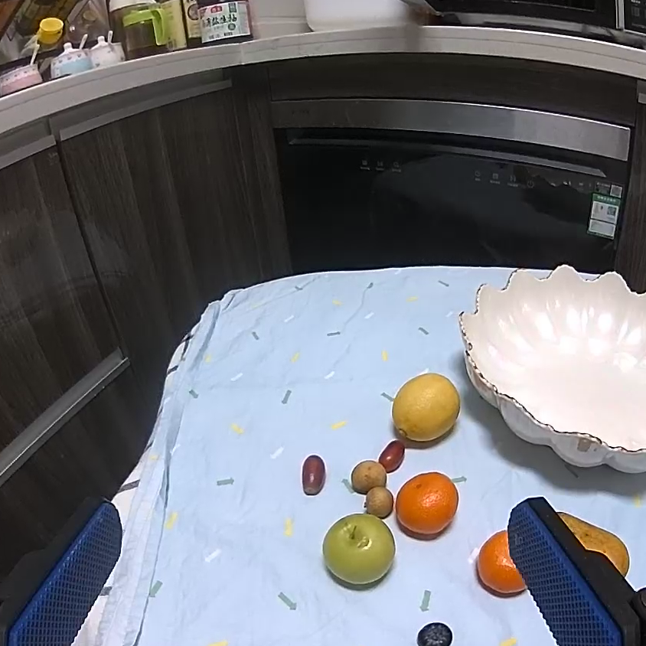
If the camera pans steadily, which direction, left or right, keeps the lemon located at (x=428, y=400) in view the longest?
=> right
Pulled directly away from the camera, would the built-in black appliance located at (x=386, y=183) lead the way ahead of the lemon located at (x=428, y=400)?
=> yes
If two balls were rolled at equal speed straight from the camera, one to the built-in black appliance located at (x=386, y=183) and one to the green apple located at (x=360, y=546), which object would be hit later, the green apple located at (x=360, y=546) or the built-in black appliance located at (x=386, y=183)?
=> the built-in black appliance
Turn the image a quarter turn anticlockwise: which of the built-in black appliance located at (x=386, y=183) or the green apple located at (x=360, y=546) is then nearer the right-hand edge?
=> the green apple
